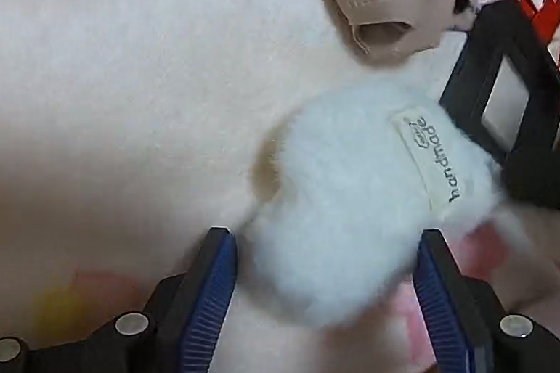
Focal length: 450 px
Input: For a two-finger grasp, how wide is the white fluffy pouch?
Options: 4.5in | 2.1in | 9.4in | 19.7in
Output: 2.1in
